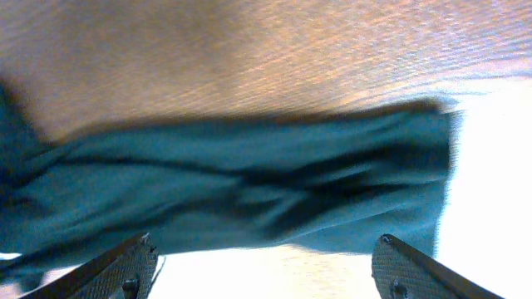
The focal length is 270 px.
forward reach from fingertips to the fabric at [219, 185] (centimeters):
13.0
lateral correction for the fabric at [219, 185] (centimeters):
left by 4.0
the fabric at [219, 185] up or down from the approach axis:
down
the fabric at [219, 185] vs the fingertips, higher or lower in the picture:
higher
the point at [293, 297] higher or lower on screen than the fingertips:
lower
